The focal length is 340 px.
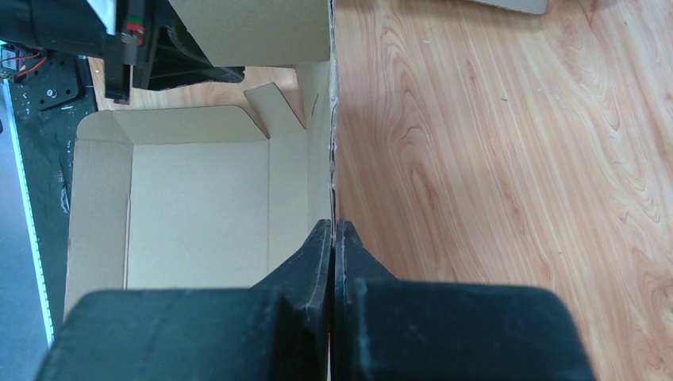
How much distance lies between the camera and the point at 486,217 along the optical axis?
1.133ft

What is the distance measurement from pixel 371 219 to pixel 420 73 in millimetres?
165

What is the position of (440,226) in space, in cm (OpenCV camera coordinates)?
(11.1, 3.9, 35.3)

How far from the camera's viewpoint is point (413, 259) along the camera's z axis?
35.6 centimetres

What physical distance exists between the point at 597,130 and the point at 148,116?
46.2cm

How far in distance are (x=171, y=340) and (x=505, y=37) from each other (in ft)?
1.35

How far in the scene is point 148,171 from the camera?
0.40 meters

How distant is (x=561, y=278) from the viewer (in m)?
0.33

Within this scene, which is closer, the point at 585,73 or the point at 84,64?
the point at 585,73

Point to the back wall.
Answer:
(332, 143)

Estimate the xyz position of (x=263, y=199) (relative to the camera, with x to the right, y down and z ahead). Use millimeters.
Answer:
(-78, 12, 384)

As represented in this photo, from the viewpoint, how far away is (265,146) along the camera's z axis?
38.6 centimetres

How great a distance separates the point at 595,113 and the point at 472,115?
0.12 m

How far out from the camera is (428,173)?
0.36 m

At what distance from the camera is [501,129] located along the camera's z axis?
34.7cm

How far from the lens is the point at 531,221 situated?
1.108ft

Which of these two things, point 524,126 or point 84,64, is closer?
point 524,126
